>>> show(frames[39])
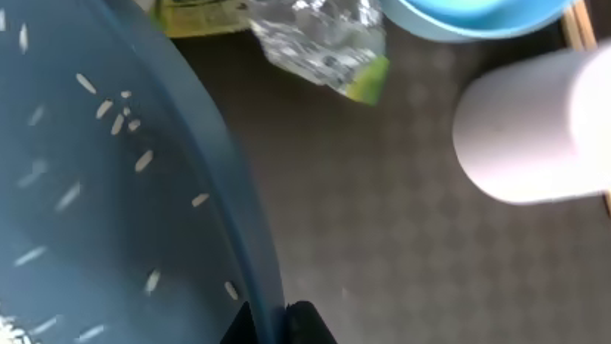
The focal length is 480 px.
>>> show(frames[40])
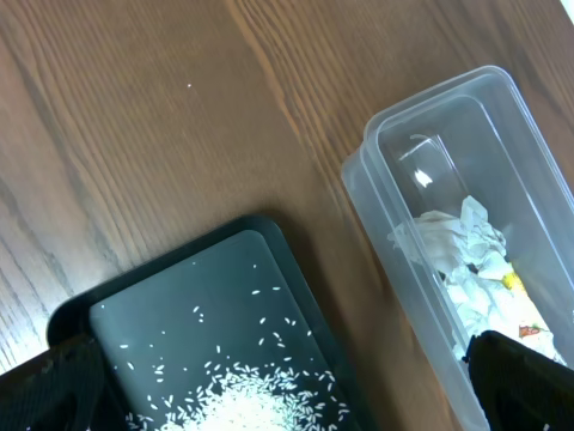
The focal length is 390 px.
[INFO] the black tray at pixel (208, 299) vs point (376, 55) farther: Point (376, 55).
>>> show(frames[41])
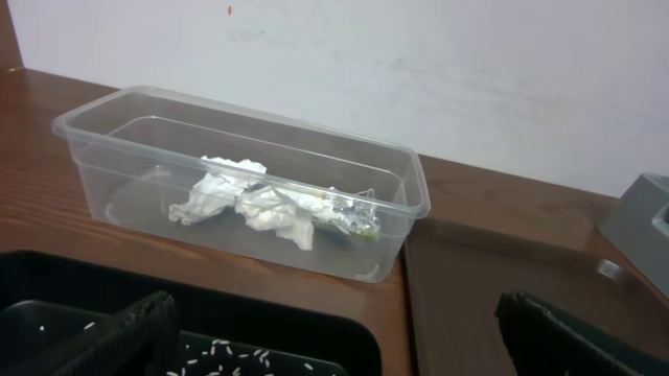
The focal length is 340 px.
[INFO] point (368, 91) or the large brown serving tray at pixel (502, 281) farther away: Point (368, 91).
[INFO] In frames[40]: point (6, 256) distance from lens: 30.9 centimeters.
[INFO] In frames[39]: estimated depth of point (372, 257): 25.6 centimeters.
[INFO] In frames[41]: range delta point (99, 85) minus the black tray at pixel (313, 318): 35.4 centimeters.
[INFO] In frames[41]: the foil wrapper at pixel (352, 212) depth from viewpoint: 28.4 centimeters.
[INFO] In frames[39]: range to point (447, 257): 26.2 centimeters.
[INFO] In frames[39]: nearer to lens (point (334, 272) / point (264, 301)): Point (264, 301).
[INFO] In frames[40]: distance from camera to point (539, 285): 35.4 centimeters.
